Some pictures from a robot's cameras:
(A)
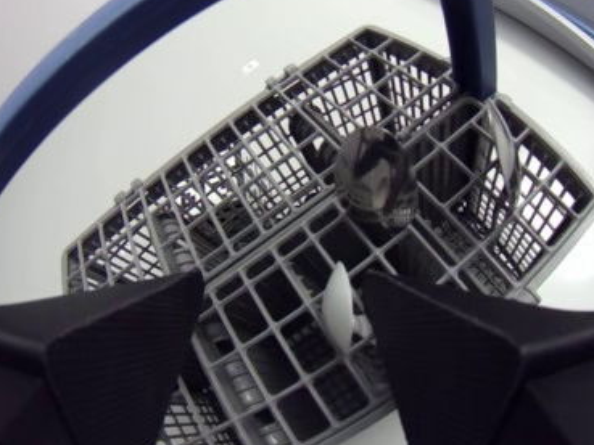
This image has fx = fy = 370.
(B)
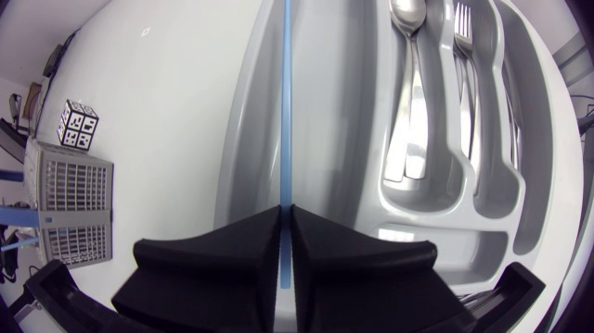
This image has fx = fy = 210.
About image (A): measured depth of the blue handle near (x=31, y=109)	5 cm.
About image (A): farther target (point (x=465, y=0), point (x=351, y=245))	Point (x=351, y=245).
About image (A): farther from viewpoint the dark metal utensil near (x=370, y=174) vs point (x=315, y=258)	Point (x=315, y=258).
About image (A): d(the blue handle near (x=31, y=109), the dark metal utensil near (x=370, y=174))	9 cm.
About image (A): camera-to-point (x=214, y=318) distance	14 cm.
